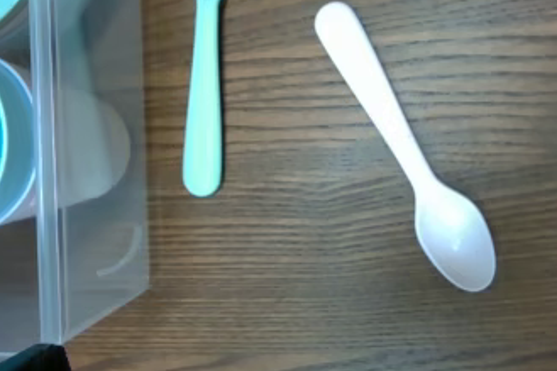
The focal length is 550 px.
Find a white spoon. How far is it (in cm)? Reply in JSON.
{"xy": [451, 226], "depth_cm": 26.7}
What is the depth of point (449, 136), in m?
0.276
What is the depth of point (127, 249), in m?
0.293
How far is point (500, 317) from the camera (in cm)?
27.4
